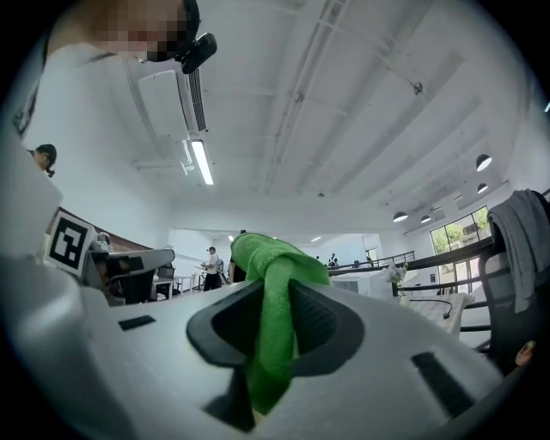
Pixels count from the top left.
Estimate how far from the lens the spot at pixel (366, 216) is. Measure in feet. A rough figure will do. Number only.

15

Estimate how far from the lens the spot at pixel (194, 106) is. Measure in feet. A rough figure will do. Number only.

4

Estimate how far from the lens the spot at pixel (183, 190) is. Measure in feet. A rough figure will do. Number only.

11

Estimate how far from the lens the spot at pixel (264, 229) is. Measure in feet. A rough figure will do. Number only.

13

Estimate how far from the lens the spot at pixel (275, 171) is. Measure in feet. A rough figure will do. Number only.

11

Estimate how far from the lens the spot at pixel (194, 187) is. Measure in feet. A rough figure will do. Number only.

11

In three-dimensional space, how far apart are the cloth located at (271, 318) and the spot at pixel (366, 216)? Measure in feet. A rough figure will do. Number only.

19

